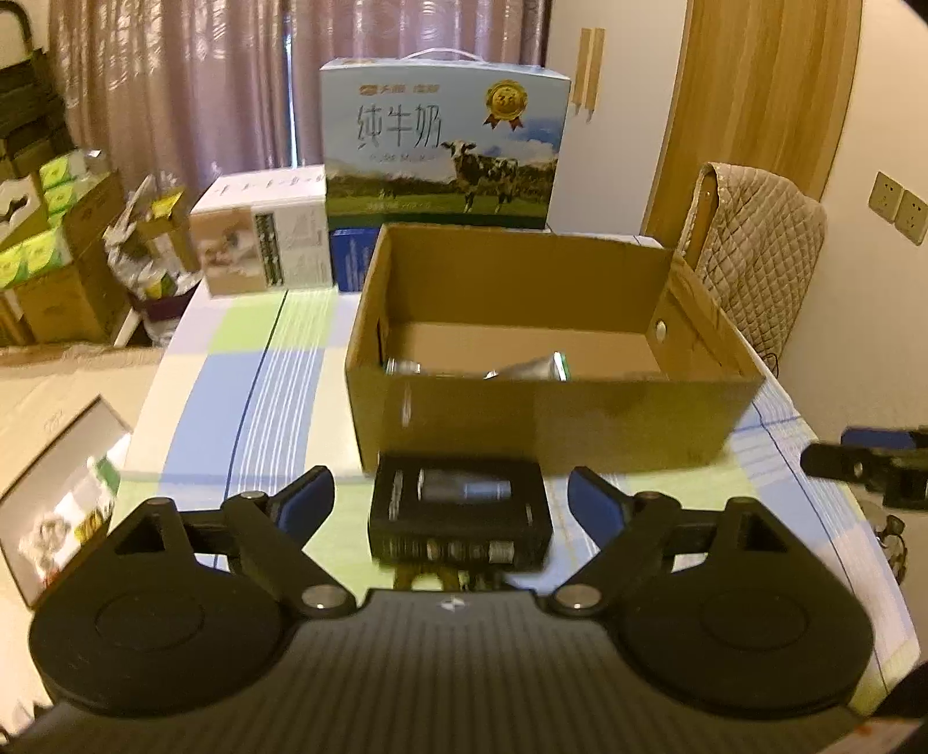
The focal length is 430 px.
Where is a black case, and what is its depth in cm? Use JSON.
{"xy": [458, 516], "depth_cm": 28.5}
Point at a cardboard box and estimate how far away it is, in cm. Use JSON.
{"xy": [551, 424], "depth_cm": 31.4}
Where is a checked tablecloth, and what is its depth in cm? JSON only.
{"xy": [249, 406], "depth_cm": 40.8}
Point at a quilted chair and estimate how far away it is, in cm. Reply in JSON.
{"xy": [754, 249], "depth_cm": 70.6}
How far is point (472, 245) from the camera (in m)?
0.441
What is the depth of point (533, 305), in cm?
49.7
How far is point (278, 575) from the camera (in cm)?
6.4
